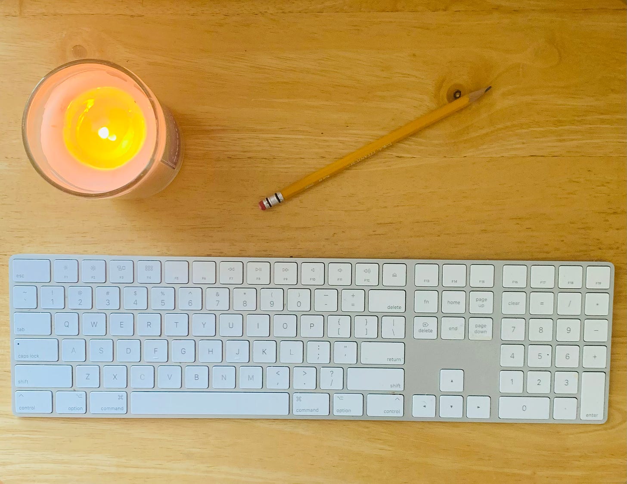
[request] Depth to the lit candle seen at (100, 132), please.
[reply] 39.7 cm.
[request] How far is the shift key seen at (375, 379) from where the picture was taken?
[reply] 42.1 cm.
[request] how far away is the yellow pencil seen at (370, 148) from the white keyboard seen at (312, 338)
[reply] 13.8 cm.
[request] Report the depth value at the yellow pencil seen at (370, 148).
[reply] 42.2 cm.
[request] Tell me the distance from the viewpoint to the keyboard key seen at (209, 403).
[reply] 42.2 cm.
